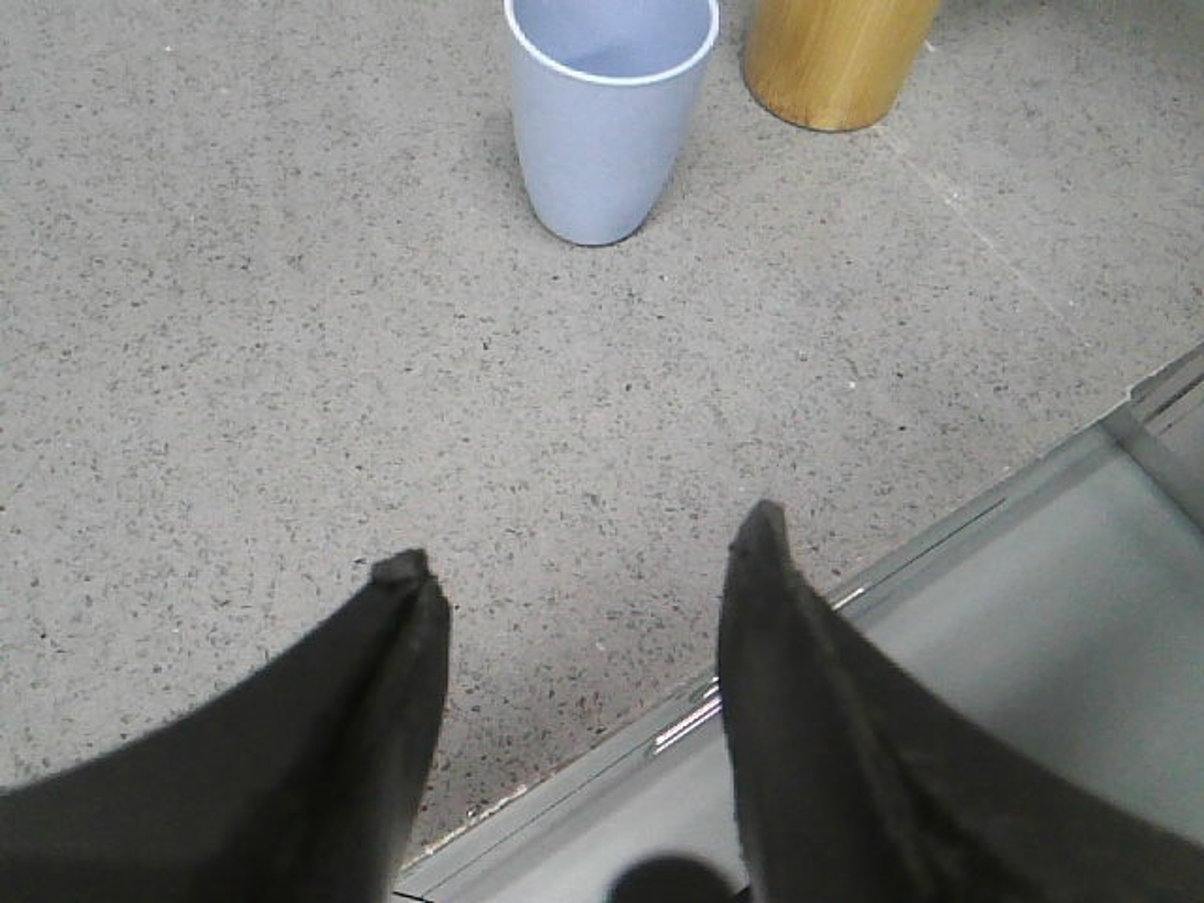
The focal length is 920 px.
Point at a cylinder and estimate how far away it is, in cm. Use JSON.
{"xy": [824, 61], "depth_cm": 42.9}
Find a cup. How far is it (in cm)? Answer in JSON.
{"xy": [599, 89], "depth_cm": 31.8}
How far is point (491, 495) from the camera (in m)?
0.353
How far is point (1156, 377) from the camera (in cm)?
40.9
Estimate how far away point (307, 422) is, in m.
0.362
